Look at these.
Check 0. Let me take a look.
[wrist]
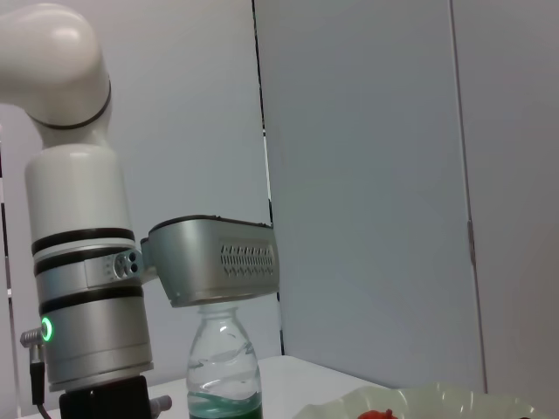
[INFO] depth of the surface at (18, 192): 0.73 metres
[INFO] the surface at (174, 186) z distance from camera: 0.84 metres
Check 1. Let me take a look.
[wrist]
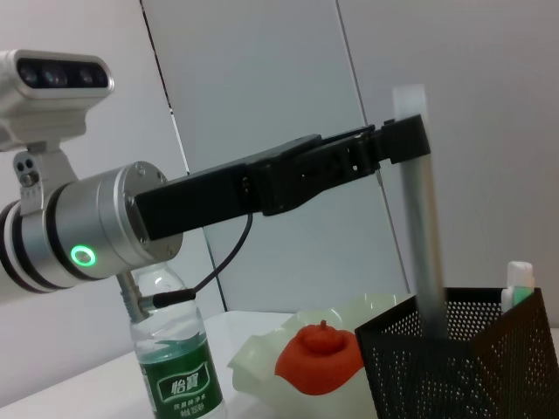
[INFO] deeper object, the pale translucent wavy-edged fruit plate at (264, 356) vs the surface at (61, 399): The surface at (61, 399)
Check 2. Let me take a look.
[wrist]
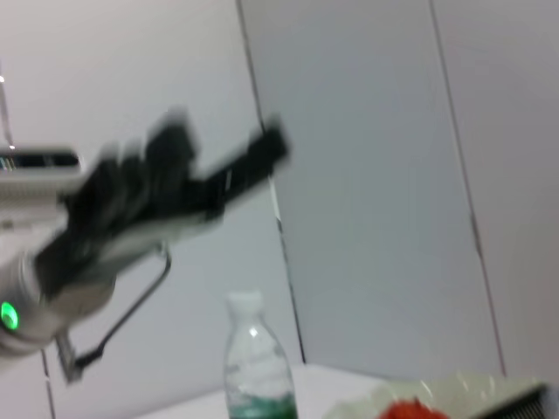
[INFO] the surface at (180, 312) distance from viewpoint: 0.84 metres
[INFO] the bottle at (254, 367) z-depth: 0.45 metres
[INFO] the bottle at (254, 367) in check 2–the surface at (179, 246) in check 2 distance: 0.44 metres
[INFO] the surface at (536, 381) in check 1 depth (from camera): 0.27 metres
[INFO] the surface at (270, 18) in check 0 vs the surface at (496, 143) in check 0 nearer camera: The surface at (496, 143) in check 0
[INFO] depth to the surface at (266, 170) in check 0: 0.92 metres
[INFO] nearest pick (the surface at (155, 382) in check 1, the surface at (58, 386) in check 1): The surface at (155, 382) in check 1
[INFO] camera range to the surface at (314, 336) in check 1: 0.45 metres
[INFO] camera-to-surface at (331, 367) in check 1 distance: 0.42 metres
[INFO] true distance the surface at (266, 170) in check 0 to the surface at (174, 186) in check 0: 0.17 metres
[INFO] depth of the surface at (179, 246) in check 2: 0.86 metres
